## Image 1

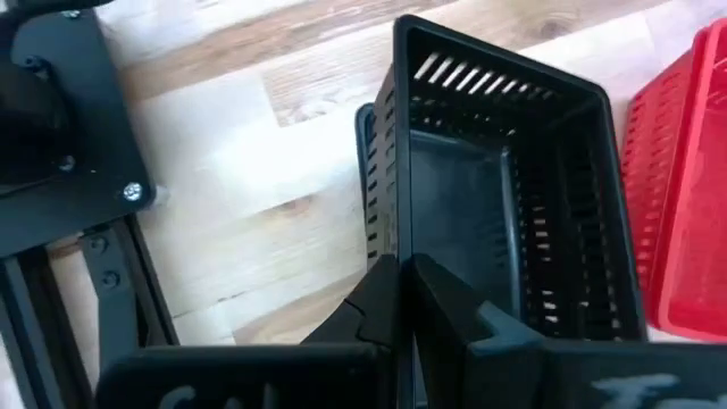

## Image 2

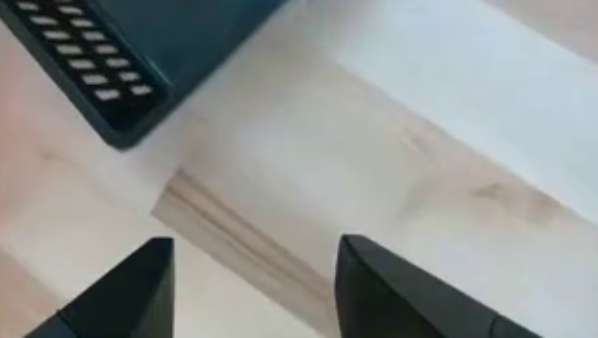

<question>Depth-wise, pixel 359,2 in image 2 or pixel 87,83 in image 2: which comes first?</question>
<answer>pixel 87,83 in image 2</answer>
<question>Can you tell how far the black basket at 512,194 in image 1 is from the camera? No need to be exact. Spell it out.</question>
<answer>nineteen centimetres</answer>
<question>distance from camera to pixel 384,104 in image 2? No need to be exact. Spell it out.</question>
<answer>twenty-three centimetres</answer>
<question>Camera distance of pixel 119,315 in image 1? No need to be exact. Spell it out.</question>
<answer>nineteen centimetres</answer>
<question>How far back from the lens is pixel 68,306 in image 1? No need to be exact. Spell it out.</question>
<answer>twenty-two centimetres</answer>
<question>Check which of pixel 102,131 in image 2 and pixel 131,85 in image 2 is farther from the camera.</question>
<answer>pixel 131,85 in image 2</answer>
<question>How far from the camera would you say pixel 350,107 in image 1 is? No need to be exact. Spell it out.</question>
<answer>twenty-three centimetres</answer>
